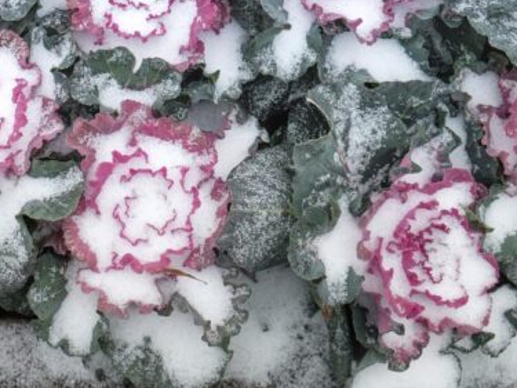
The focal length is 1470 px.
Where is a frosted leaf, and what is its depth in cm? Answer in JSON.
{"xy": [259, 210], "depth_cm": 132.3}
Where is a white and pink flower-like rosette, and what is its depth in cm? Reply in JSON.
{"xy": [144, 206], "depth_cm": 127.5}
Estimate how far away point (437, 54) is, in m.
1.38
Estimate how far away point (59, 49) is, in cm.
135.1
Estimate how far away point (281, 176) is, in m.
1.34
